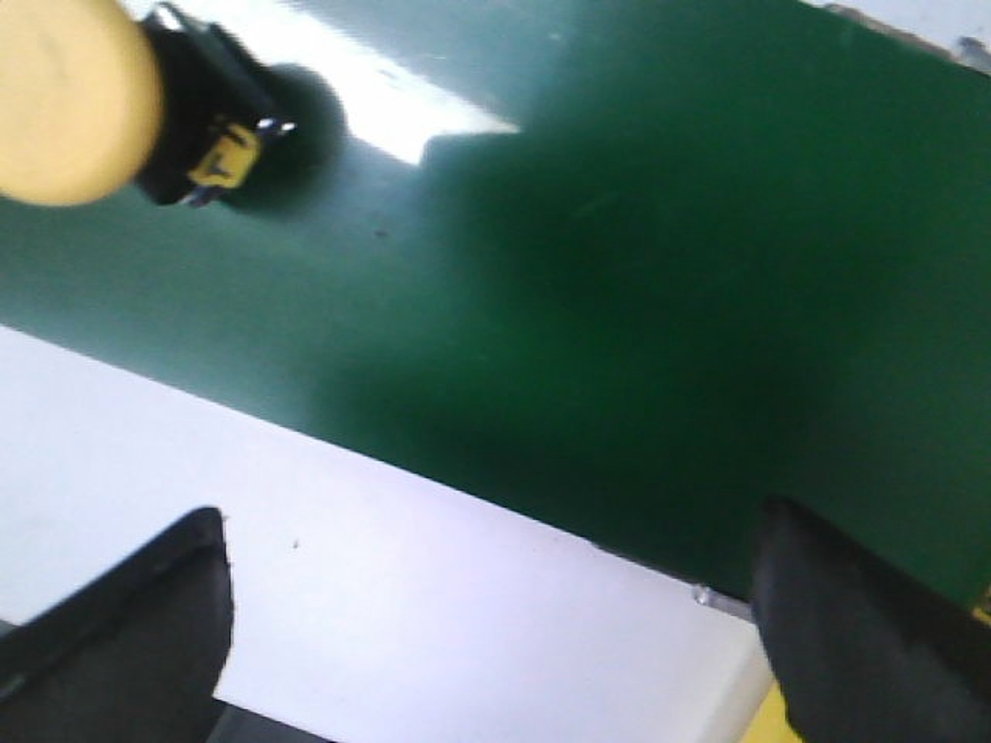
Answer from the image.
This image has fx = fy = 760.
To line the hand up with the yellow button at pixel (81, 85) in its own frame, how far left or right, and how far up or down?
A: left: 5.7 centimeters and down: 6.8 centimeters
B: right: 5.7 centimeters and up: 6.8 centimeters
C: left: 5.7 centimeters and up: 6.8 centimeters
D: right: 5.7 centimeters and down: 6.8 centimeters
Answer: C
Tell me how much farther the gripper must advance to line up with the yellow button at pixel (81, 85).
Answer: 0.9 centimeters.
